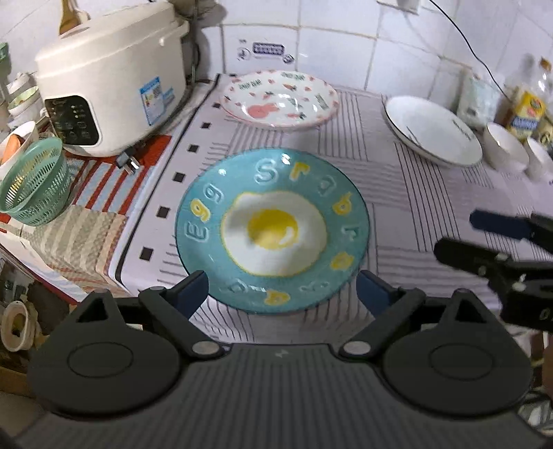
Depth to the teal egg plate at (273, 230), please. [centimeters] 29cm
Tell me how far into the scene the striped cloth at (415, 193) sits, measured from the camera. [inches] 13in
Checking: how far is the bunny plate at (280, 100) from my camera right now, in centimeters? 42cm
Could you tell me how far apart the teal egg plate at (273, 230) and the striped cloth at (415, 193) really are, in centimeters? 20cm
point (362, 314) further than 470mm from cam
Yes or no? no
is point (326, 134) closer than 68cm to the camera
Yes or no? yes
